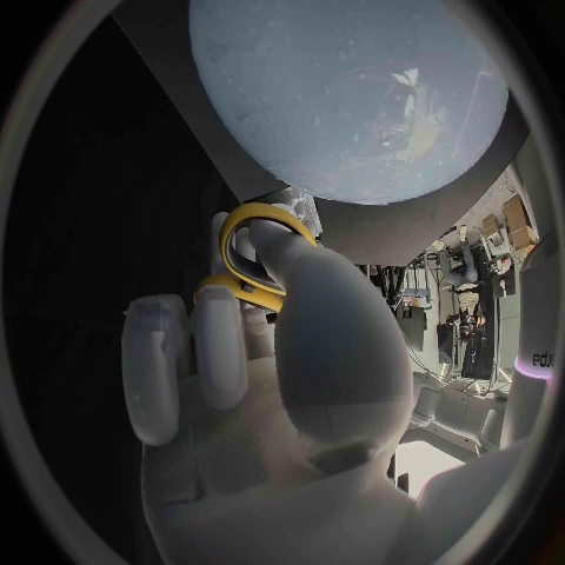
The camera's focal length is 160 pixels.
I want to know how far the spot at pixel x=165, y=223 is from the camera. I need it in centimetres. Around 45.2 centimetres.
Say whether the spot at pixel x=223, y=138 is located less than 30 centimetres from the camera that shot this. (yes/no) yes
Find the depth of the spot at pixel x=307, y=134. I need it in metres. About 0.046 metres from the camera.
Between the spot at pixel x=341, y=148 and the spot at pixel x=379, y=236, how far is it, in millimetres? ~451 millimetres
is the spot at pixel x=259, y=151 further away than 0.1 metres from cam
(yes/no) no
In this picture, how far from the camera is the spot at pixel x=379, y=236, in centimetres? Roughly 39.9 centimetres from the viewpoint.
